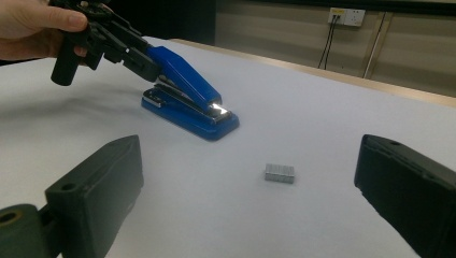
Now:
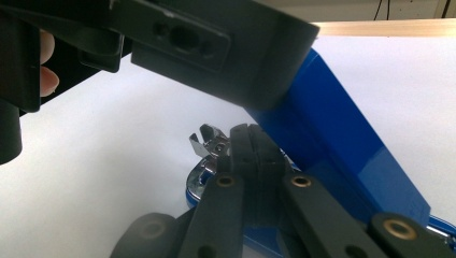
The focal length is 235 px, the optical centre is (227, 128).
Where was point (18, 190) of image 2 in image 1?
[33, 94]
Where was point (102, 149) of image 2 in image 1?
[92, 85]
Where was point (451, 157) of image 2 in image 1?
[257, 105]
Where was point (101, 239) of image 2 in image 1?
[90, 113]
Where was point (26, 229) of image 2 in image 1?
[43, 108]
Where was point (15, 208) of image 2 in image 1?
[33, 100]
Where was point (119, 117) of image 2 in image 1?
[105, 73]
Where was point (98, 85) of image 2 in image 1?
hidden
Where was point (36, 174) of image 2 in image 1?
[44, 90]
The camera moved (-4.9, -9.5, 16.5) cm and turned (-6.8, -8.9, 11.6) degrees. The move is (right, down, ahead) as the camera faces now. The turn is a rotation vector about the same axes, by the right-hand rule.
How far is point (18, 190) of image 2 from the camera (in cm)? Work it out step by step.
In image 1: (33, 94)
Lens distortion: small
With the camera's turn undone = (33, 94) rotated by (6.8, 8.9, -11.6) degrees = (80, 103)
Parallax in y = 103 - 190 = -87 px
Pixels from centre = 103 - 128 = -25 px
Depth = (focal length * move down - pixels from centre * move ahead) / parallax = (235 * (-9.5) - (-25) * 16.5) / (-87) = (-2232.5 - (-412.5)) / (-87) = -1820 / (-87) = 20.9 cm
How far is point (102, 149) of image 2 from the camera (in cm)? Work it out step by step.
In image 1: (92, 85)
Lens distortion: small
With the camera's turn undone = (92, 85) rotated by (6.8, 8.9, -11.6) degrees = (126, 83)
Parallax in y = 83 - 149 = -66 px
Pixels from centre = 83 - 128 = -45 px
Depth = (focal length * move down - pixels from centre * move ahead) / parallax = (235 * (-9.5) - (-45) * 16.5) / (-66) = (-2232.5 - (-742.5)) / (-66) = -1490 / (-66) = 22.6 cm
